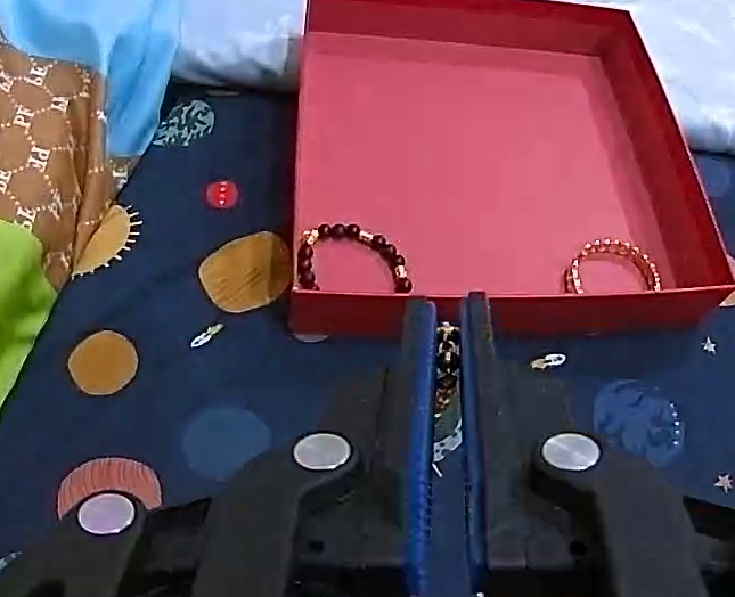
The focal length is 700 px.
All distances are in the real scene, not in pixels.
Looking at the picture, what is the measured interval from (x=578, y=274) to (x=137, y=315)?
248 mm

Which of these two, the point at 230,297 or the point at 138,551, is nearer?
the point at 138,551

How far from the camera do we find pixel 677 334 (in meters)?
0.386

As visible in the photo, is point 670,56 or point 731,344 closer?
point 731,344

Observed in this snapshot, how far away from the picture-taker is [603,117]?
0.470m

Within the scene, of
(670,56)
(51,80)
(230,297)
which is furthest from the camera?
(670,56)

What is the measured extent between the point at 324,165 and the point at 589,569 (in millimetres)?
368

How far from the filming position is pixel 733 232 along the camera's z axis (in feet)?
1.480

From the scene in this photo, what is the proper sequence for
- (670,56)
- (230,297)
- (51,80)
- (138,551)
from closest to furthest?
(138,551) < (230,297) < (51,80) < (670,56)

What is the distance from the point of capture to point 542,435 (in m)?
0.088

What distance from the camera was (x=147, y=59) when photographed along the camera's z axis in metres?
0.447

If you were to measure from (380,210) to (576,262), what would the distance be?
0.120m

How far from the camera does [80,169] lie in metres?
0.397

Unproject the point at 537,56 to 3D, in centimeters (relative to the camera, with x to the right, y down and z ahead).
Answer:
(12.7, -17.9, 48.9)

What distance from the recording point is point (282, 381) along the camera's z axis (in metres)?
0.345

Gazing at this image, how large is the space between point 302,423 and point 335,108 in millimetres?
214

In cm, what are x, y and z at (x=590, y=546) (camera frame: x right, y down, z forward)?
(2.4, 2.9, 7.3)

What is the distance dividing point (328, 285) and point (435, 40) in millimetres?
219

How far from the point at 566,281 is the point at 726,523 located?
1.094 ft

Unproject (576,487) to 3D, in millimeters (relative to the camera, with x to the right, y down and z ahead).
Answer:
(23, 23, 77)

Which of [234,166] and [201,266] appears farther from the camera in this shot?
[234,166]

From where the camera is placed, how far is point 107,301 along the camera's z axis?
0.360m

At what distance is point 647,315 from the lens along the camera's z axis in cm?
36.6
